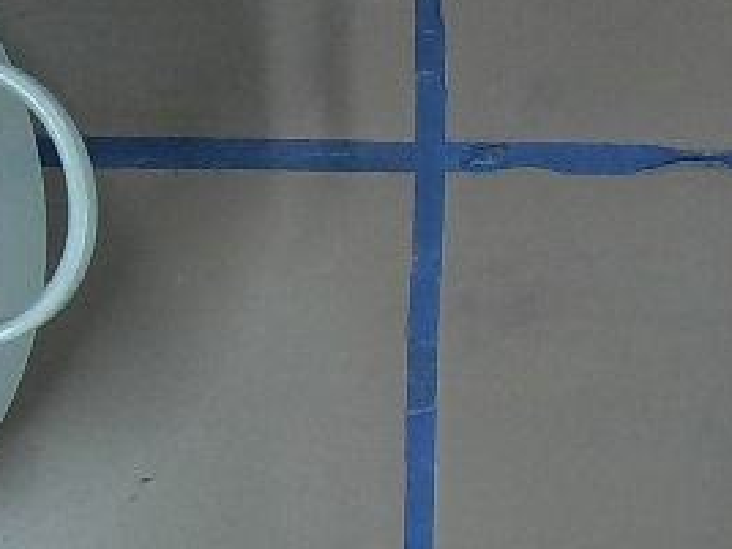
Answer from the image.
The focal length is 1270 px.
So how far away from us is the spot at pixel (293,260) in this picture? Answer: 421 millimetres
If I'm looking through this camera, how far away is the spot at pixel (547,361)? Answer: 425 millimetres
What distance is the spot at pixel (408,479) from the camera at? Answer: 427 millimetres
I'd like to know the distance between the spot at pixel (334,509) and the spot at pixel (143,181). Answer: 126 millimetres
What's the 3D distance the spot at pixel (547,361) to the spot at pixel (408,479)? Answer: 62 millimetres
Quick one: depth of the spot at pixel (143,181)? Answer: 418 millimetres
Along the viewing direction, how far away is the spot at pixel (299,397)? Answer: 425 millimetres
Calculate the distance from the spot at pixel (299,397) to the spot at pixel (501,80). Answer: 122 millimetres
